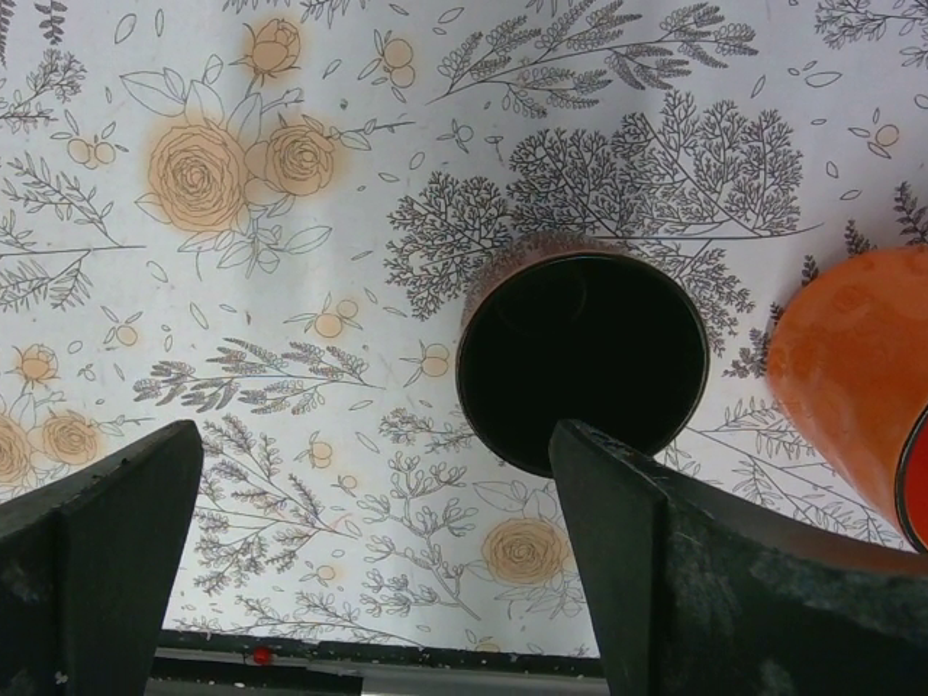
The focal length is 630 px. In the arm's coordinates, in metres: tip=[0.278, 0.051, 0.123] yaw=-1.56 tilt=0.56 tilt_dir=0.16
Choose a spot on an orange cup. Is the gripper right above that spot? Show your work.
Orange cup: pixel (867, 369)
Where the gripper would land: (405, 310)
Gap right in the image ≈ 0.145 m
Gap up in the image ≈ -0.002 m
Image right, in the arm's axes = (cos(yaw), sin(yaw)) = (cos(-1.56), sin(-1.56)) = (0.011, -1.000)
Image up, in the arm's axes = (-sin(yaw), cos(yaw)) = (1.000, 0.011)
Move = gap right · image right + gap up · image up = 0.145 · (0.011, -1.000) + (-0.002) · (1.000, 0.011) = (0.000, -0.145) m
New position = tip + move = (0.278, 0.051) + (0.000, -0.145) = (0.278, -0.094) m
Length of the move = √(0.000² + (-0.145)²) = 0.145 m
Lined up (within 0.02 m)? 0.145 ≥ 0.02, so no
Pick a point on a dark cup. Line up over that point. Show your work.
Dark cup: pixel (582, 364)
Where the gripper would land: (405, 310)
Gap right in the image ≈ 0.067 m
Gap up in the image ≈ -0.014 m
Image right, in the arm's axes = (cos(yaw), sin(yaw)) = (cos(-1.56), sin(-1.56)) = (0.011, -1.000)
Image up, in the arm's axes = (-sin(yaw), cos(yaw)) = (1.000, 0.011)
Move = gap right · image right + gap up · image up = 0.067 · (0.011, -1.000) + (-0.014) · (1.000, 0.011) = (-0.013, -0.067) m
New position = tip + move = (0.278, 0.051) + (-0.013, -0.067) = (0.265, -0.016) m
Length of the move = √((-0.013)² + (-0.067)²) = 0.068 m
Lined up before moving (within 0.02 m)? 0.068 ≥ 0.02, so no
